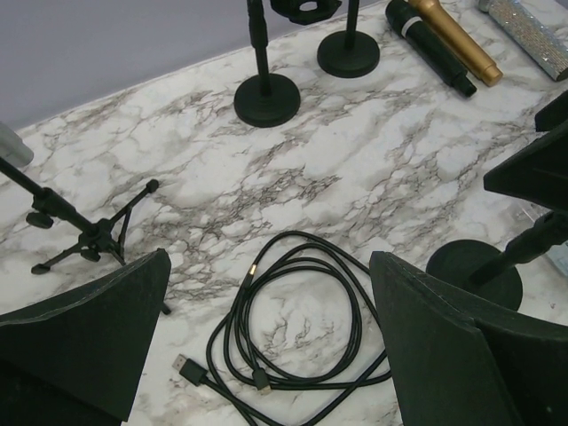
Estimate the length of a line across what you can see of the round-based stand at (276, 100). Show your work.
True size ≈ 10.7 cm
Opposite edges: (234, 100), (300, 100)
Size in pixels = 300 − 234 = 66 px
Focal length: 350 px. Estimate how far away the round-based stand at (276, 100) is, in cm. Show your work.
Distance from the camera = focal length × true size / size in pixels = 350 × 10.7 / 66 = 56.7 cm
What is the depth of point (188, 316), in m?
0.426
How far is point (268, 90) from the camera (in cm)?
55.2
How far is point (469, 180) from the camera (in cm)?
48.9
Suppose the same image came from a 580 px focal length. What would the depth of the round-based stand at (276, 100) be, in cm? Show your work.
Distance from the camera = focal length × true size / size in pixels = 580 × 10.7 / 66 = 94.0 cm
